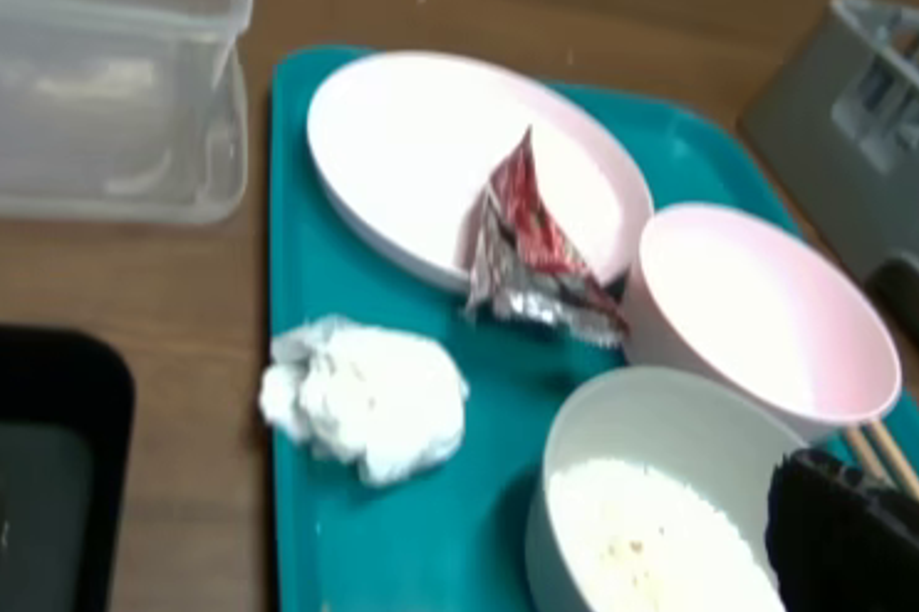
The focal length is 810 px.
(1) Should someone push the red wrapper leftward, as the camera sees it, to bring it within the gripper's reach?
Solution: yes
(2) Of the red wrapper or the white tissue, which would a left-moving sweep hit last?
Solution: the white tissue
(3) Cropping slivers off the image's lower edge, which object is lost sooner, the red wrapper or the white tissue?
Solution: the white tissue
(4) Scanning the photo bottom row first and moving up, which gets encountered earlier, the red wrapper or the white tissue?
Solution: the white tissue
